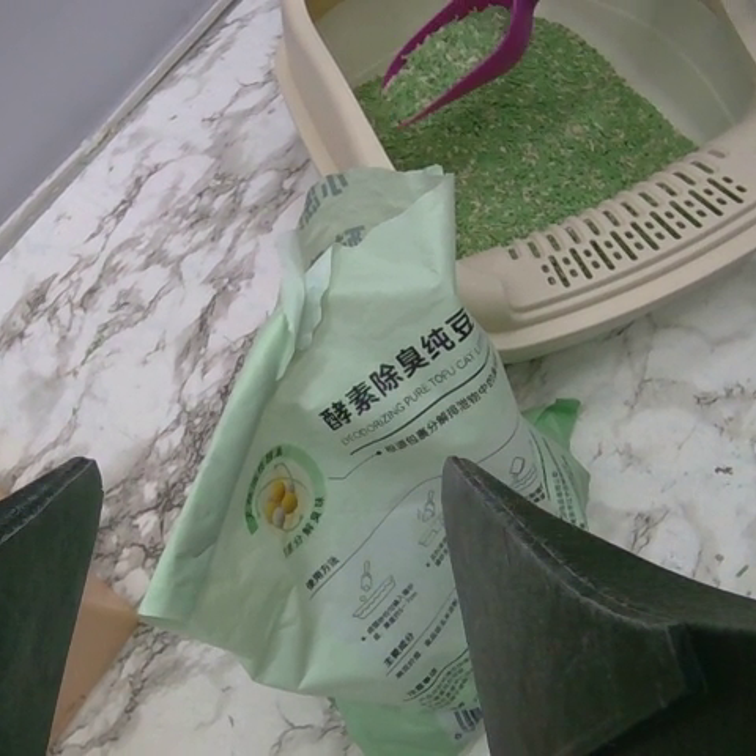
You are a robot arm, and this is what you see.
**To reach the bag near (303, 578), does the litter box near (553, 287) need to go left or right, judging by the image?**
left

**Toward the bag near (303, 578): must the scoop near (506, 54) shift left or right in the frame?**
left

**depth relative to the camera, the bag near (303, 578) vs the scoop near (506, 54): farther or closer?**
closer

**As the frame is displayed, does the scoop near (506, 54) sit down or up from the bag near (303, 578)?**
up

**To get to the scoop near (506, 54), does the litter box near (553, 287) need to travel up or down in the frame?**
up

